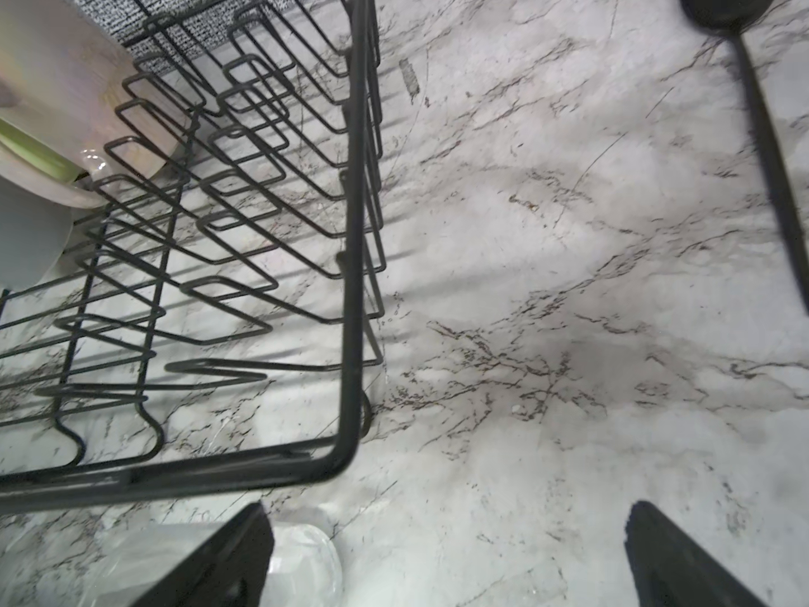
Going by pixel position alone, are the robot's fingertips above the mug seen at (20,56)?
No
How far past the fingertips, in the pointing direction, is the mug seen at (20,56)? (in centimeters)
About 18.5 cm
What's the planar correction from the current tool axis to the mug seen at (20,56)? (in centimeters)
24.4 cm to the left, 11.6 cm up
